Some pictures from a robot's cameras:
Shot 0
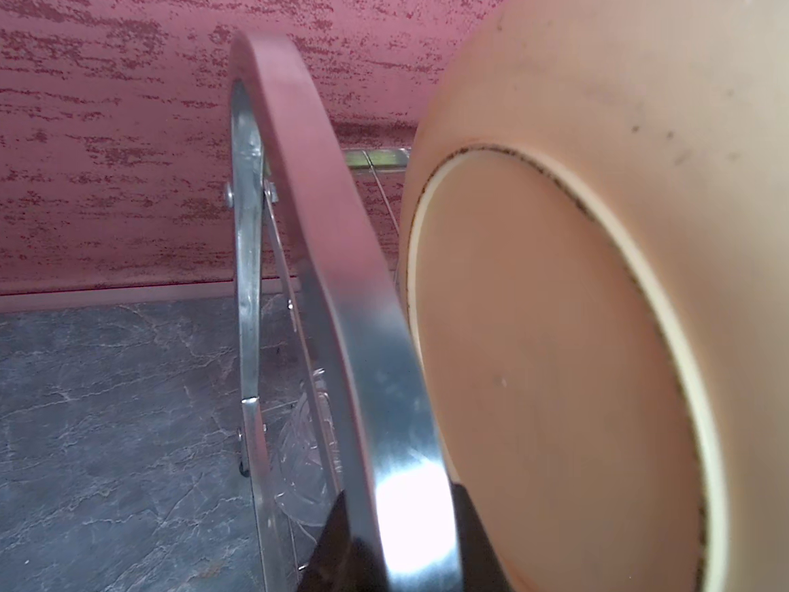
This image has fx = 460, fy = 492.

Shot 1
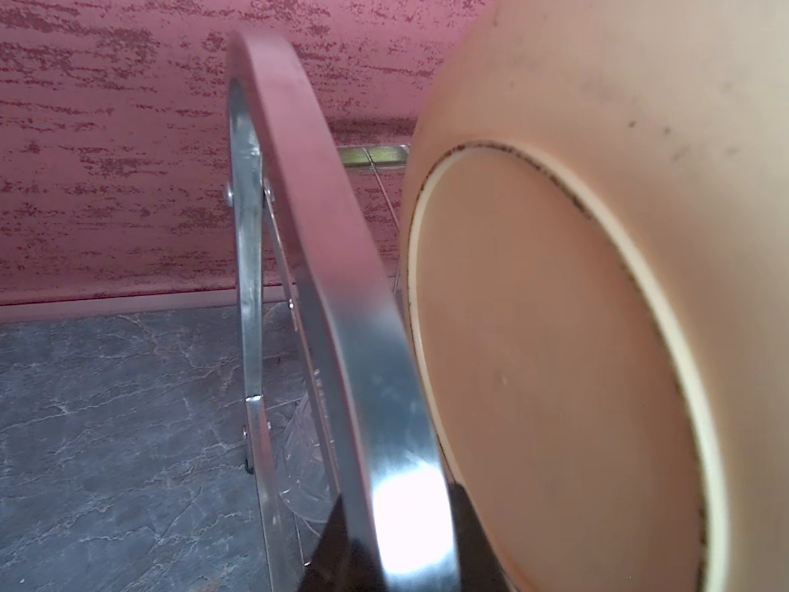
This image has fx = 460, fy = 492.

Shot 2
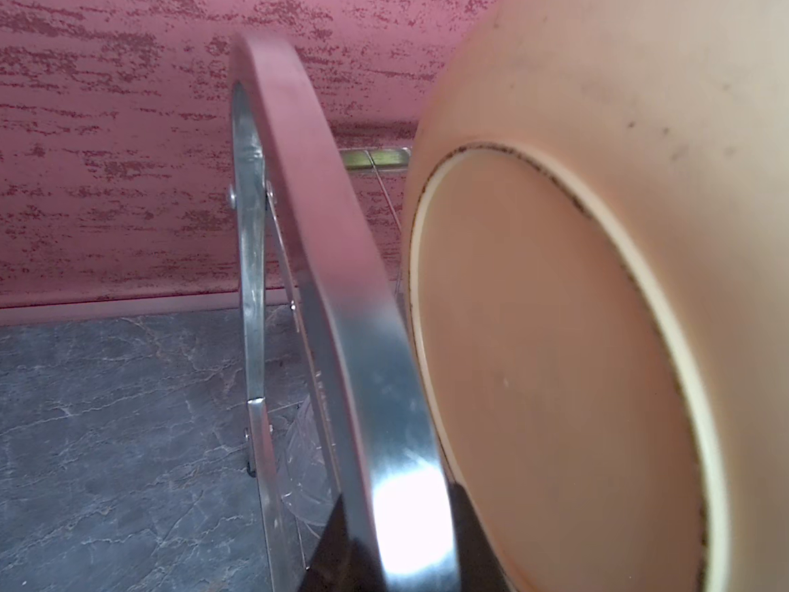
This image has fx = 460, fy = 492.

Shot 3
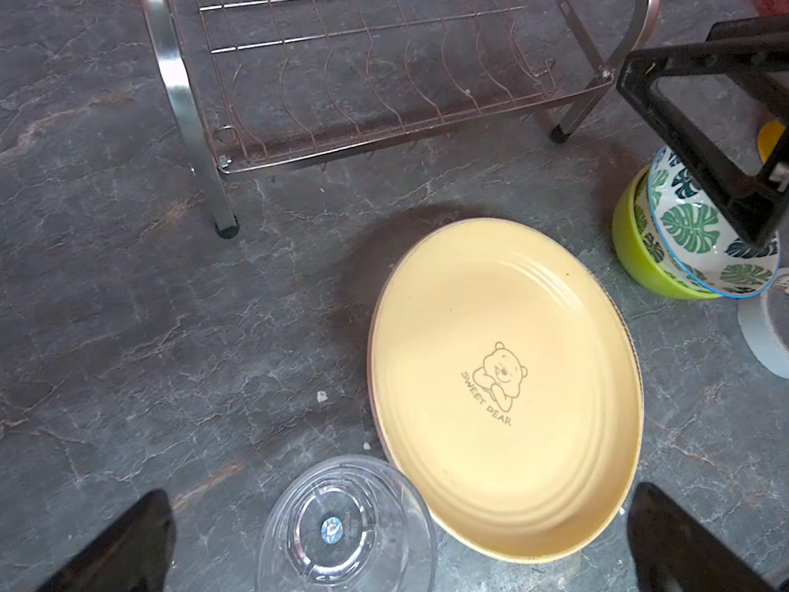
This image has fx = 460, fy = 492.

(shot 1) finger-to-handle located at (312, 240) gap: 5.7 centimeters
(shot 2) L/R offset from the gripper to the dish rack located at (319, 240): 1.3 centimeters to the left
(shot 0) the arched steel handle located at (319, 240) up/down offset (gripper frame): 5.5 centimeters up
